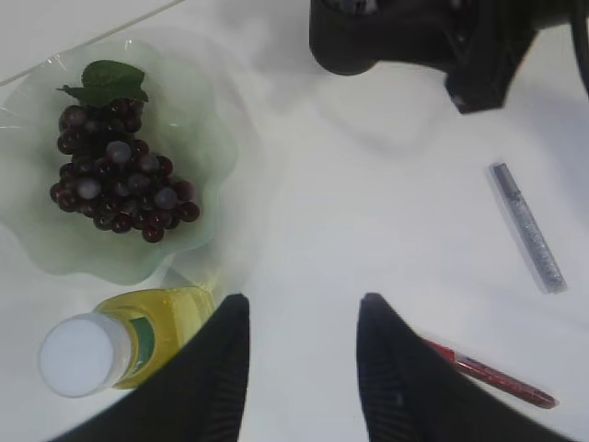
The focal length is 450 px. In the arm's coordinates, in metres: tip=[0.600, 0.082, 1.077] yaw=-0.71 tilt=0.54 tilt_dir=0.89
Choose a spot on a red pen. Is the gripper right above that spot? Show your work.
Red pen: pixel (467, 366)
Going straight down, the gripper lands at: (303, 297)
Gap right in the image ≈ 0.145 m
Gap up in the image ≈ -0.058 m
Image right, in the arm's axes = (cos(yaw), sin(yaw)) = (cos(-0.71), sin(-0.71)) = (0.758, -0.652)
Image up, in the arm's axes = (-sin(yaw), cos(yaw)) = (0.652, 0.758)
Move = gap right × image right + gap up × image up = 0.145 × (0.758, -0.652) + (-0.058) × (0.652, 0.758) = (0.072, -0.139) m
New position = tip + move = (0.600, 0.082) + (0.072, -0.139) = (0.672, -0.057) m
Distance to move = √(0.072² + (-0.139)²) = 0.157 m
Lined up (within 0.02 m)? 0.157 ≥ 0.02, so no
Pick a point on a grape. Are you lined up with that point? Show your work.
Grape: pixel (88, 186)
Going straight down, the gripper lands at: (303, 297)
Gap right in the image ≈ -0.174 m
Gap up in the image ≈ 0.089 m
Image right, in the arm's axes = (cos(yaw), sin(yaw)) = (cos(-0.71), sin(-0.71)) = (0.758, -0.652)
Image up, in the arm's axes = (-sin(yaw), cos(yaw)) = (0.652, 0.758)
Move = gap right × image right + gap up × image up = -0.174 × (0.758, -0.652) + 0.089 × (0.652, 0.758) = (-0.074, 0.181) m
New position = tip + move = (0.600, 0.082) + (-0.074, 0.181) = (0.526, 0.263) m
Distance to move = √((-0.074)² + 0.181²) = 0.196 m
Lined up (within 0.02 m)? 0.196 ≥ 0.02, so no
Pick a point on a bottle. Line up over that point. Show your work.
Bottle: pixel (115, 345)
Going straight down, the gripper lands at: (303, 297)
Gap right in the image ≈ -0.095 m
Gap up in the image ≈ -0.020 m
Image right, in the arm's axes = (cos(yaw), sin(yaw)) = (cos(-0.71), sin(-0.71)) = (0.758, -0.652)
Image up, in the arm's axes = (-sin(yaw), cos(yaw)) = (0.652, 0.758)
Move = gap right × image right + gap up × image up = -0.095 × (0.758, -0.652) + (-0.020) × (0.652, 0.758) = (-0.085, 0.047) m
New position = tip + move = (0.600, 0.082) + (-0.085, 0.047) = (0.515, 0.129) m
Distance to move = √((-0.085)² + 0.047²) = 0.097 m
Lined up before moving (within 0.02 m)? 0.097 ≥ 0.02, so no
